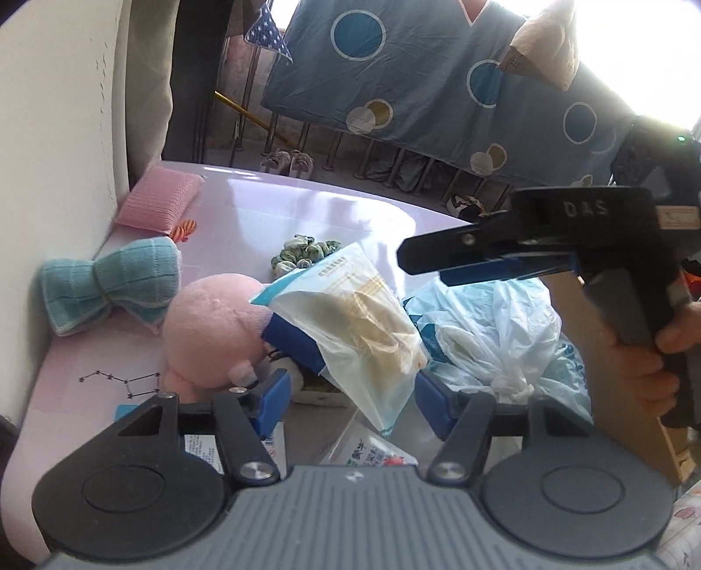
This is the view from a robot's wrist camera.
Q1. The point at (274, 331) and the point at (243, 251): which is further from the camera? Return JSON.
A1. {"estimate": "point at (243, 251)"}

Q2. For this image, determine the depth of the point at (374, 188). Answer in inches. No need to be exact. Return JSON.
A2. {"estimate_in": 56}

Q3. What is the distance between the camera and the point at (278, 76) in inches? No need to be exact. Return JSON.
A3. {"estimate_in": 41}

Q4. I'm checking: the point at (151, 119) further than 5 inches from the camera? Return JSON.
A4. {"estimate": true}

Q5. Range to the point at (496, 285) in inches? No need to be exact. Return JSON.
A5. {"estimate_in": 11}

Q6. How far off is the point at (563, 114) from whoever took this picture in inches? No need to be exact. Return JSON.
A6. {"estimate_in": 42}

